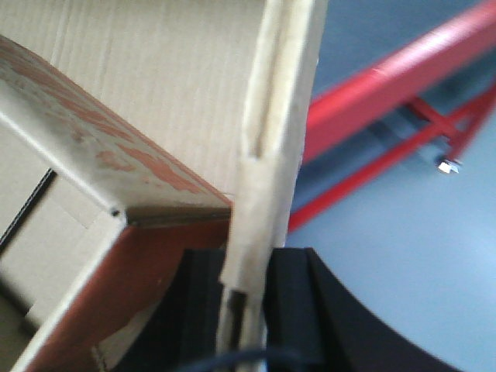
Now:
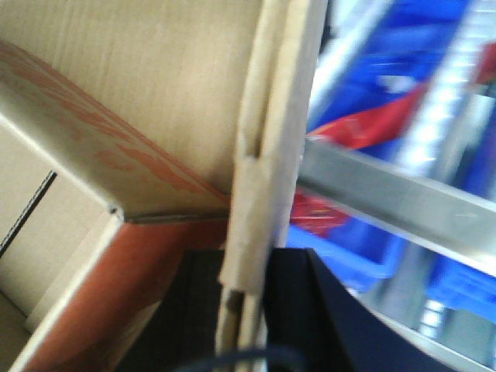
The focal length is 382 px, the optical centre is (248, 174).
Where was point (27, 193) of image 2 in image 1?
[24, 191]
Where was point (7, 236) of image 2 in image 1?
[5, 234]
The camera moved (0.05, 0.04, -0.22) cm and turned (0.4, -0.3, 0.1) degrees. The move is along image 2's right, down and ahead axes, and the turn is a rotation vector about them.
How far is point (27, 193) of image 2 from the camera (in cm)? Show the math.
Same point in image 1: (24, 191)
Lens distortion: small
Without the rotation = (24, 191) rotated by (-0.4, 0.3, -0.1) degrees = (27, 194)
Parallax in y = 194 - 193 = 1 px, too small to triangulate
Depth by eye ≈ 29.3 cm
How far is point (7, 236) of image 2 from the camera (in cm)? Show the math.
Same point in image 1: (5, 234)
Lens distortion: small
Without the rotation = (5, 234) rotated by (-0.4, 0.3, -0.1) degrees = (8, 237)
Parallax in x = 8 - 7 = 1 px, too small to triangulate
Depth by eye ≈ 29.2 cm
